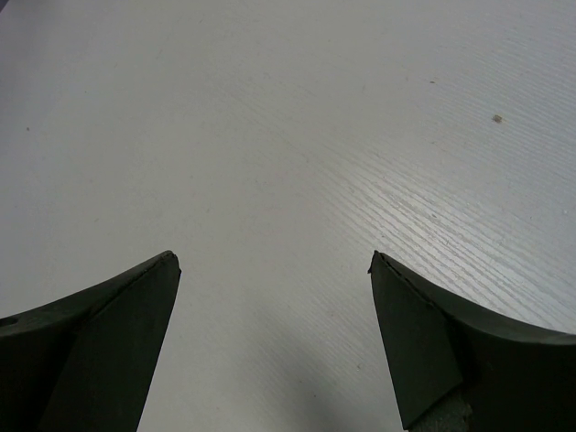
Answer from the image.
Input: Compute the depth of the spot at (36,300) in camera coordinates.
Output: About 37.7 cm
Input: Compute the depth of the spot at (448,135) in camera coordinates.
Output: About 25.8 cm
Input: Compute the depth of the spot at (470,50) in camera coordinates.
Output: About 26.7 cm
